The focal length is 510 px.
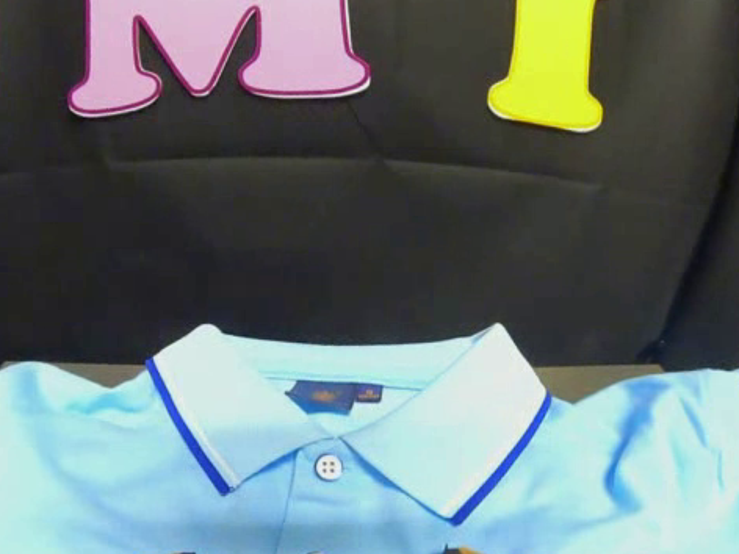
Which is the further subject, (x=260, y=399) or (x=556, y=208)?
(x=556, y=208)

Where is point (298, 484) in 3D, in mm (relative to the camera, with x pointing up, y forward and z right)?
(-82, 163, -24)

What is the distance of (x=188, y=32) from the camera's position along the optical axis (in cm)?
50.7

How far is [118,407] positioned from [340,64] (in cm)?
50.6

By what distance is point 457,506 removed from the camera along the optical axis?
156 mm

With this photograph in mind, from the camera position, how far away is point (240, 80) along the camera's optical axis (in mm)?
545

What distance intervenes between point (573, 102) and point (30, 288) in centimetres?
77.9

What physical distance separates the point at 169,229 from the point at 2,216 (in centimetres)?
24.3

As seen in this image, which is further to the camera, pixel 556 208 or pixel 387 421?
pixel 556 208

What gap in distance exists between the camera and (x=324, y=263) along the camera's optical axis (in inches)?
26.16

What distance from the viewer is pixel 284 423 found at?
186mm

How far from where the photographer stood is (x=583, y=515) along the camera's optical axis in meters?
0.15

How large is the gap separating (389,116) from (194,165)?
0.24 meters

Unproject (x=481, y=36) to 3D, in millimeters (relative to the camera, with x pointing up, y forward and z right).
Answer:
(335, 545, 138)

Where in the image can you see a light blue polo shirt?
[309,509]

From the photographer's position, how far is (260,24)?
1.693 feet

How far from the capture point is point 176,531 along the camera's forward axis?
141 millimetres

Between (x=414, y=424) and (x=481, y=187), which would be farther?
(x=481, y=187)
